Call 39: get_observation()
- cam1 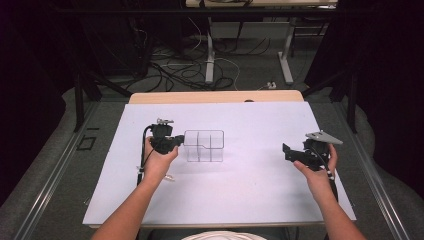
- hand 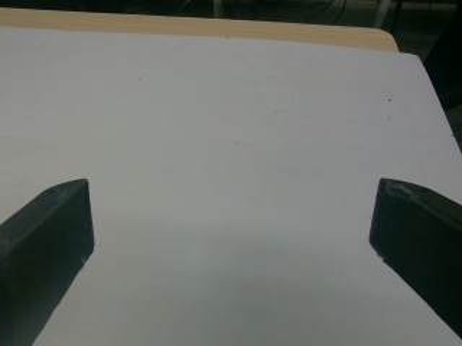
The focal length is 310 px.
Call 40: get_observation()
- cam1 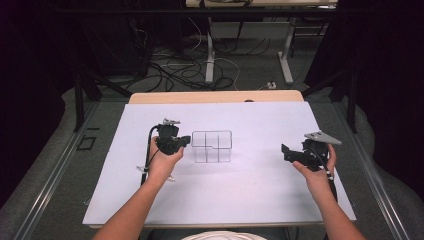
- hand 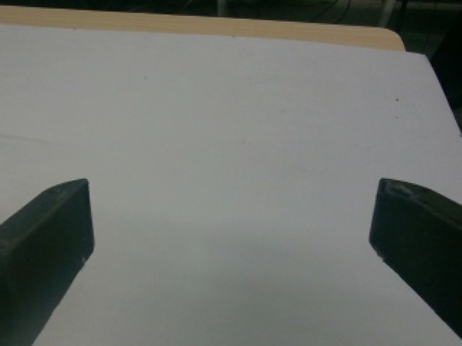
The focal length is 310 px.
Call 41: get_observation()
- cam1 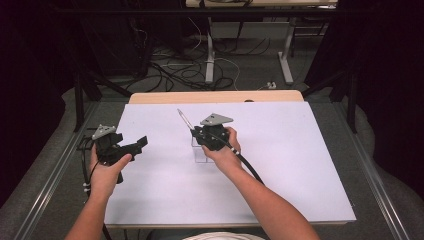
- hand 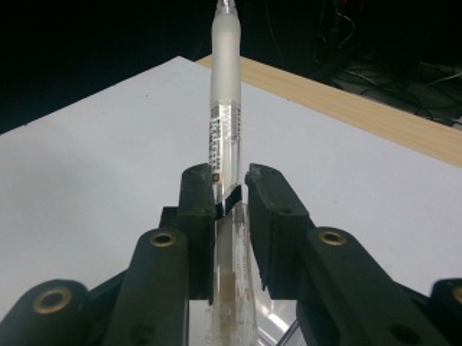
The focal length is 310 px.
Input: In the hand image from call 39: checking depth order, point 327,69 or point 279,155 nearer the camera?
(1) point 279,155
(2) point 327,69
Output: 1
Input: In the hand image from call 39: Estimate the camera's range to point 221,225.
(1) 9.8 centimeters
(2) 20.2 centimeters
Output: 2
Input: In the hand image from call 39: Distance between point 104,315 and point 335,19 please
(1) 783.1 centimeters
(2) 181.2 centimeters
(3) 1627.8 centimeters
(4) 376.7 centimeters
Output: 2
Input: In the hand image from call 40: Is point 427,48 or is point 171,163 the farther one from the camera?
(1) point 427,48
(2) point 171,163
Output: 1
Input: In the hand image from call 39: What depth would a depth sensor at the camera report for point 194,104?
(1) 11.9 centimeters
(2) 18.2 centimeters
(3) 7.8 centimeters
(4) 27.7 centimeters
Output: 4
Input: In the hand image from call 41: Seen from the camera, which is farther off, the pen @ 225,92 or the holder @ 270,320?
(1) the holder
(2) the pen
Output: 1
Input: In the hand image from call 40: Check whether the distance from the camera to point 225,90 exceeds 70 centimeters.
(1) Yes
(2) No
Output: 2
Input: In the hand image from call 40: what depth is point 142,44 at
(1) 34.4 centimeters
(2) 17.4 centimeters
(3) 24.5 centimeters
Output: 1
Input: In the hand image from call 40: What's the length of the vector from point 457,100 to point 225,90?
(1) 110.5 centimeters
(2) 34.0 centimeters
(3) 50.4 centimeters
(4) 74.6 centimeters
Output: 1
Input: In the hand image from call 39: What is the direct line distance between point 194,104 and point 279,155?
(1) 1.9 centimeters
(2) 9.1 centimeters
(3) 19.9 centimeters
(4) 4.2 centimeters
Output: 2
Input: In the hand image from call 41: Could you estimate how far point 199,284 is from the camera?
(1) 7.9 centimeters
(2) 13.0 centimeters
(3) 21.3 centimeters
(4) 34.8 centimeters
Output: 1
